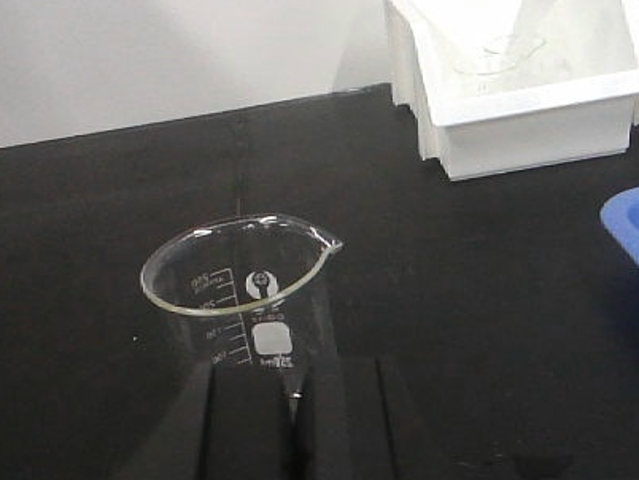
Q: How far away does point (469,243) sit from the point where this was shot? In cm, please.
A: 49.1 centimeters
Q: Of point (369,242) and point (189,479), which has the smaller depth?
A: point (189,479)
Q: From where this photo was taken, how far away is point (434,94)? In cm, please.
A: 53.0 centimeters
